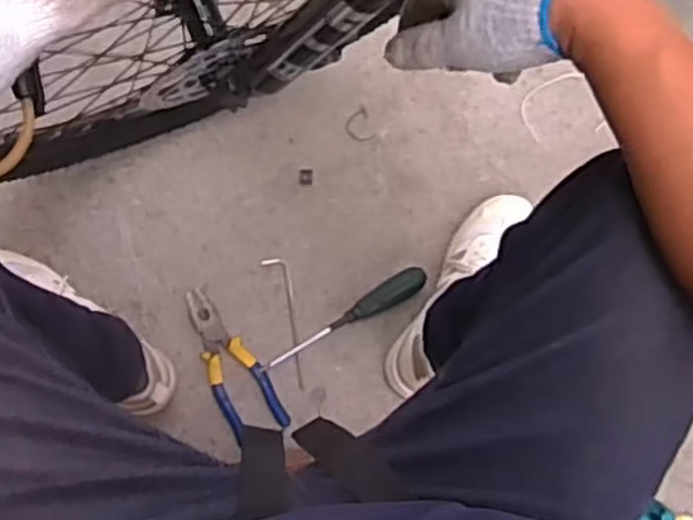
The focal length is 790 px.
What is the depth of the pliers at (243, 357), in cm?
94.2
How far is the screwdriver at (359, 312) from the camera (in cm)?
97.6
